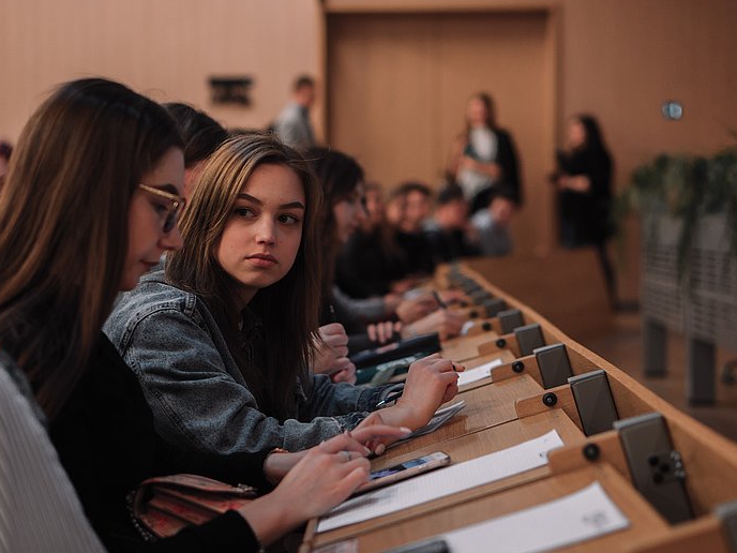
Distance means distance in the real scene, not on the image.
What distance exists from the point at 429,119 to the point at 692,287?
5138 mm

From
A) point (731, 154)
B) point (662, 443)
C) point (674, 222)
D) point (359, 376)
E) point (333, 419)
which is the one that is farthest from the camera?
point (674, 222)

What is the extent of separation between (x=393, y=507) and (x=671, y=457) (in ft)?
1.32

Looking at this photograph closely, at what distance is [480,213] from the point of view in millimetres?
9315

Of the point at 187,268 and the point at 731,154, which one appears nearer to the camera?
the point at 187,268

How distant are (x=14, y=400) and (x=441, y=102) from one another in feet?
31.0

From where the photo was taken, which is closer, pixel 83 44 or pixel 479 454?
pixel 479 454

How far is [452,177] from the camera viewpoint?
963 cm

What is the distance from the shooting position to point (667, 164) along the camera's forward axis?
6.06m

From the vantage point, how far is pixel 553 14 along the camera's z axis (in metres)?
10.1

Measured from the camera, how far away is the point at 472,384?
94.9 inches

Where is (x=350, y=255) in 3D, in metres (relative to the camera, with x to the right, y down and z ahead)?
(-0.11, -0.13, 6.38)

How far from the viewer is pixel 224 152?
7.17 ft

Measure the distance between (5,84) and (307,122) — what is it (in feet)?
10.6

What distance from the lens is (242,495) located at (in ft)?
5.22

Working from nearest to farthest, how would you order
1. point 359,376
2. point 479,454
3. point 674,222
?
1. point 479,454
2. point 359,376
3. point 674,222

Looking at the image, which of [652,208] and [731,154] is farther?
[652,208]

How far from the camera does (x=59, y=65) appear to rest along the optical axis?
9963mm

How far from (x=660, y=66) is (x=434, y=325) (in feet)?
25.4

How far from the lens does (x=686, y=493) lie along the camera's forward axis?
1.35 m

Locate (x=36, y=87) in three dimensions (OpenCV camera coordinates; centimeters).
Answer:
(-324, -185, 992)

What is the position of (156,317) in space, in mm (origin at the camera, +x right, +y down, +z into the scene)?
(-399, 78, 1917)

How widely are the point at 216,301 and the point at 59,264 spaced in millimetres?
763
